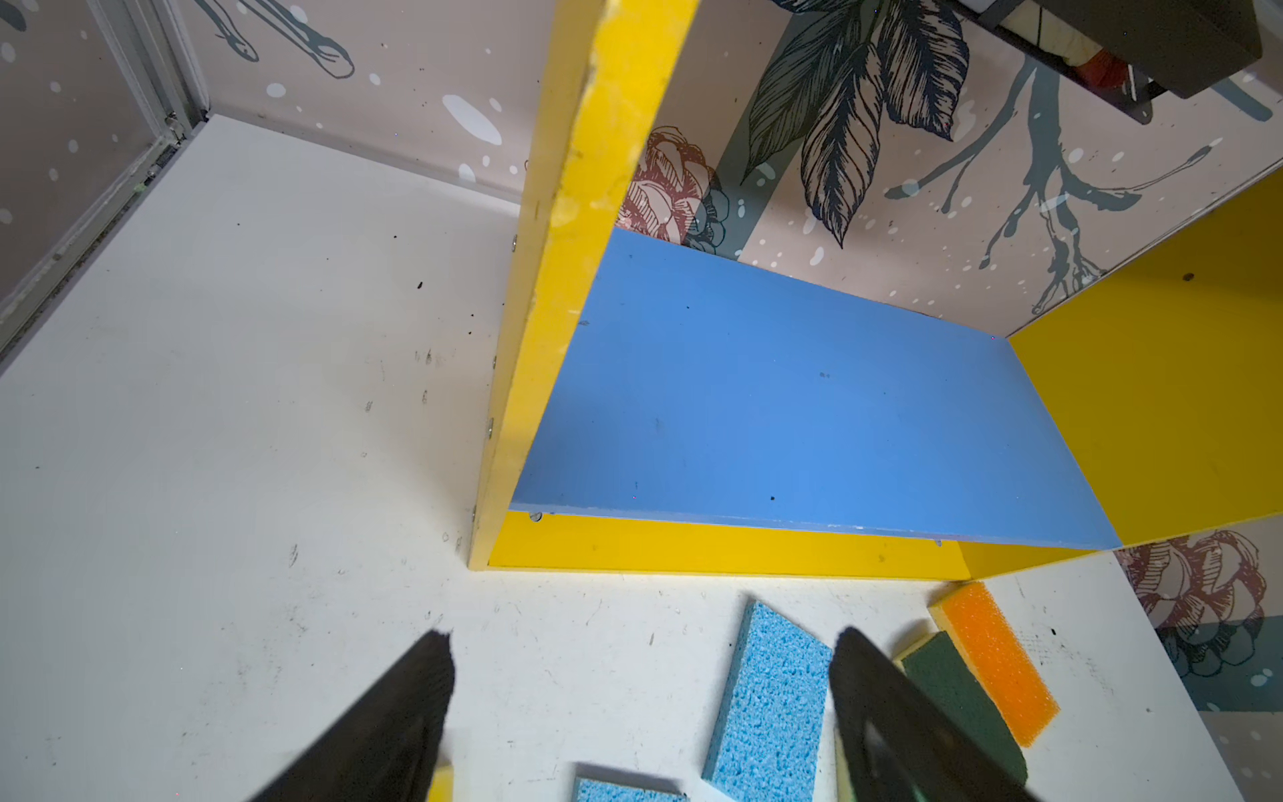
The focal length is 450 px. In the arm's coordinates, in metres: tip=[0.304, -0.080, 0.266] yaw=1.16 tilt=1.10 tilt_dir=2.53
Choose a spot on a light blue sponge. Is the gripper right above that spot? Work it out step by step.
Light blue sponge: pixel (764, 750)
Where the gripper would land: (495, 700)
Offset right in the image ≈ 0.187 m
Offset up in the image ≈ -0.029 m
Image right, in the arm's axes = (cos(yaw), sin(yaw)) = (cos(1.16), sin(1.16)) = (0.399, 0.917)
Image up, in the arm's axes = (-sin(yaw), cos(yaw)) = (-0.917, 0.399)
Move = offset right * image right + offset up * image up = 0.187 * (0.399, 0.917) + (-0.029) * (-0.917, 0.399) = (0.101, 0.160) m
Target = tip + move = (0.304, -0.080) + (0.101, 0.160) = (0.405, 0.080) m
Length of the move = sqrt(0.101^2 + 0.160^2) = 0.189 m
Lined up (within 0.02 m)? 0.189 >= 0.02, so no
